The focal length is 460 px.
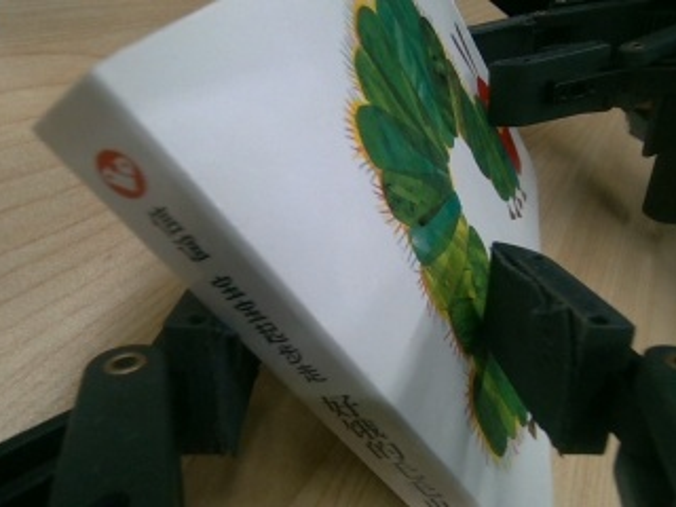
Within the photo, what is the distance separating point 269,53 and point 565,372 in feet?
0.205

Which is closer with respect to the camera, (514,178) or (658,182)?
(514,178)

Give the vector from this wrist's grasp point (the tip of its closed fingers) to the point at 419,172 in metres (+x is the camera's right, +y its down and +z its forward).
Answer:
(0.009, -0.023, -0.019)

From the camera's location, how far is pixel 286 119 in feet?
0.210

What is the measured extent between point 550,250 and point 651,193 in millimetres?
92

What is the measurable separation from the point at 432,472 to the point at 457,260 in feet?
0.137

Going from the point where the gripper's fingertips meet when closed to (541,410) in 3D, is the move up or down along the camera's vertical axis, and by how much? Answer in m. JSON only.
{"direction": "down", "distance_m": 0.019}

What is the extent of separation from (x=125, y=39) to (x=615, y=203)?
0.272m

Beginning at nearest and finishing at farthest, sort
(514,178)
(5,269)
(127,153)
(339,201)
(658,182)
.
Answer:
(127,153)
(339,201)
(5,269)
(514,178)
(658,182)

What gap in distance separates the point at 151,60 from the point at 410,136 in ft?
0.192

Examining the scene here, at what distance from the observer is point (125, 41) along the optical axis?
159mm

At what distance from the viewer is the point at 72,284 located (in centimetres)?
10.4

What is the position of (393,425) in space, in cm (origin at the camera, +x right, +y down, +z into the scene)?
(0.8, 2.6, 6.9)

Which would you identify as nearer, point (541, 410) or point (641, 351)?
point (541, 410)

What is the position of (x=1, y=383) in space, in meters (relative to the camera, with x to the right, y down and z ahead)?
(-0.066, 0.025, 0.087)

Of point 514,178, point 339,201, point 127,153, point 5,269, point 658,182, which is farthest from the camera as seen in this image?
point 658,182

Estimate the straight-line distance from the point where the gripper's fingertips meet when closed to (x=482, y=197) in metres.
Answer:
0.051

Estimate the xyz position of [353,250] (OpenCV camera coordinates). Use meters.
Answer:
(0.002, 0.000, 0.069)

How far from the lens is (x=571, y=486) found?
0.138 metres

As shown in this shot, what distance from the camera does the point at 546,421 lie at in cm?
7.3

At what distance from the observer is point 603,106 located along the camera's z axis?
166 mm

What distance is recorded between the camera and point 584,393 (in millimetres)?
66

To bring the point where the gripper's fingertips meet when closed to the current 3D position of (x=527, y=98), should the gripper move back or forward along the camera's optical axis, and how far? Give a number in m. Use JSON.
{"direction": "forward", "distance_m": 0.048}

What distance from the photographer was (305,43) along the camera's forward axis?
0.239 ft

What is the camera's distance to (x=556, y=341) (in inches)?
2.73
